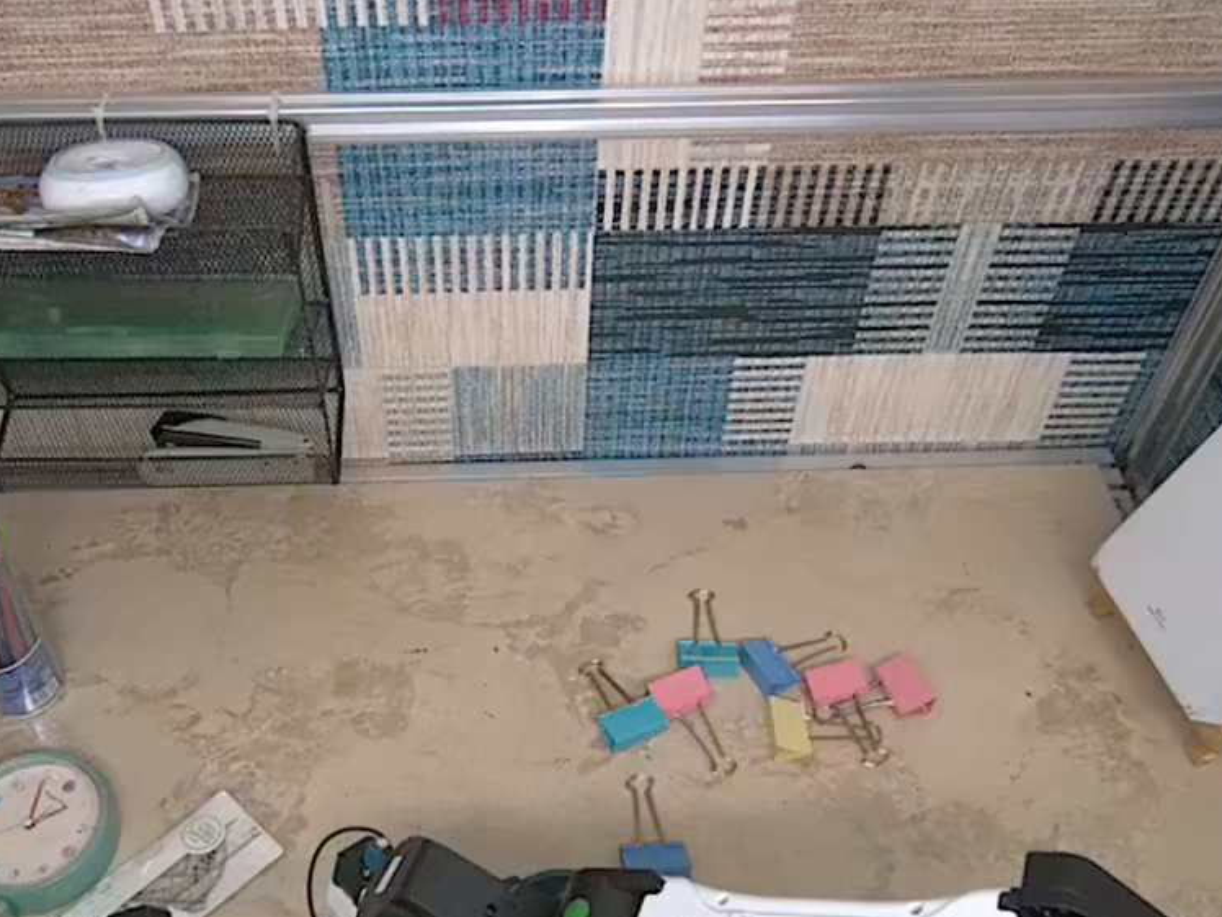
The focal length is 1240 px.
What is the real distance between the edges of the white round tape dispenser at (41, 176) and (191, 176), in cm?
10.9
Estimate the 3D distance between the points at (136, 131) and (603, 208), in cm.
38.1
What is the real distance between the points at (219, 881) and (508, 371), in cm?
53.9
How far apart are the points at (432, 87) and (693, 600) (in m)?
0.489
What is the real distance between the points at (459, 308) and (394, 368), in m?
0.095
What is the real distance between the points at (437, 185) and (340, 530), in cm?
33.6
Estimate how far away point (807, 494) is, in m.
1.215
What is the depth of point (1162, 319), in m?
1.149
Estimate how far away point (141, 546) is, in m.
1.175
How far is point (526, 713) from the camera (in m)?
1.051
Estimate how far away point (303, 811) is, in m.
0.998
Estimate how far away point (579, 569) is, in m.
1.159
